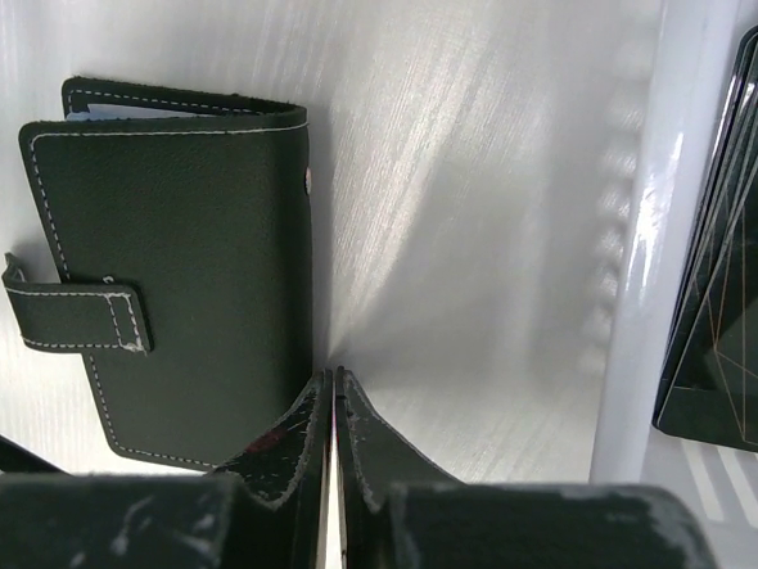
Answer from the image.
Which side of the image is free of the small strap @ (68,317), right or left? -> Right.
If the wrist camera were remounted upside down, on which side of the small strap @ (68,317) would the gripper show up in its photos, left or right? -> Left.
Should the camera swing left or right to carry the card holder @ (174,217) away from the centre of the view? -> Right.
